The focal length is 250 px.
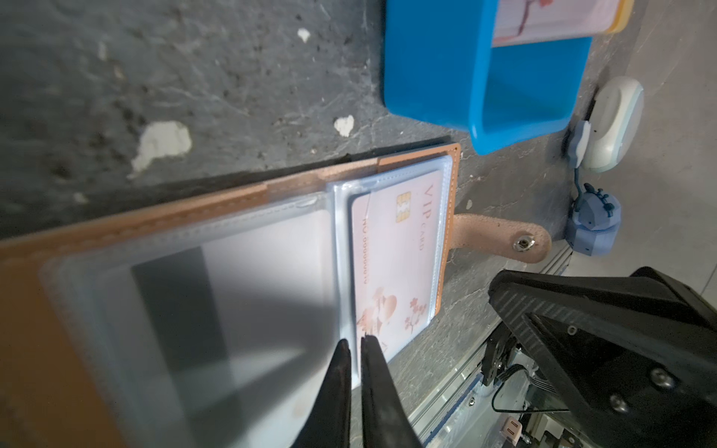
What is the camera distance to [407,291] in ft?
0.419

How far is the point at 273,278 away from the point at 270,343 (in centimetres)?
2.2

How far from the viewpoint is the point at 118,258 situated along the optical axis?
5.3 cm

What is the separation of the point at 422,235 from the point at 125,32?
115 mm

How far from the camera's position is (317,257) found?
8.6 cm

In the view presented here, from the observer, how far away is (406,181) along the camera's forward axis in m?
0.103

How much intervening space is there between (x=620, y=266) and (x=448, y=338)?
517 millimetres

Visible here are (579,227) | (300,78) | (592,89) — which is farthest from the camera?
(579,227)

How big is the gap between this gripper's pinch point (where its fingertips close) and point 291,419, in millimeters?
38

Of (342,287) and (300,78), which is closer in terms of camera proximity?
(300,78)

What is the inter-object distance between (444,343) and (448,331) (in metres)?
0.010

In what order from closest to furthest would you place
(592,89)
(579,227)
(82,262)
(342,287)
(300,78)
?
(82,262)
(300,78)
(342,287)
(592,89)
(579,227)

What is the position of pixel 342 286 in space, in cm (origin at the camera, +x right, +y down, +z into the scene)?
(-0.6, 2.6, 9.8)

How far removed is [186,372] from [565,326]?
0.169 m

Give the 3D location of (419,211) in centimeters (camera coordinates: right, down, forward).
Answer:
(2.9, -0.1, 11.6)

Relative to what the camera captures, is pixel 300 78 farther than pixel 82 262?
Yes

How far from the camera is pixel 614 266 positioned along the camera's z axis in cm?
48.8

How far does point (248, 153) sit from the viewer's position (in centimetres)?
6.8

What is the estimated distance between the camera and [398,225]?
0.108 meters

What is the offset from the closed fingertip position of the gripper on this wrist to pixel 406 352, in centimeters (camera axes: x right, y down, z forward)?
(3.1, 3.3, 6.6)

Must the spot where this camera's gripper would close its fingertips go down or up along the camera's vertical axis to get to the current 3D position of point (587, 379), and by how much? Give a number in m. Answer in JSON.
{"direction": "down", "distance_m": 0.025}

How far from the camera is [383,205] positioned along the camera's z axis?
0.098 meters

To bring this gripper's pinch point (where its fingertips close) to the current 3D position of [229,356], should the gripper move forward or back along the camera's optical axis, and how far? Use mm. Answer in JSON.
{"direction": "back", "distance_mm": 21}

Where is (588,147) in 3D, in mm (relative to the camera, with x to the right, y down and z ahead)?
(277, -75, 299)

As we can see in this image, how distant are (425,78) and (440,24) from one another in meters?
0.012

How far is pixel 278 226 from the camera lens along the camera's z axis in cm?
7.5
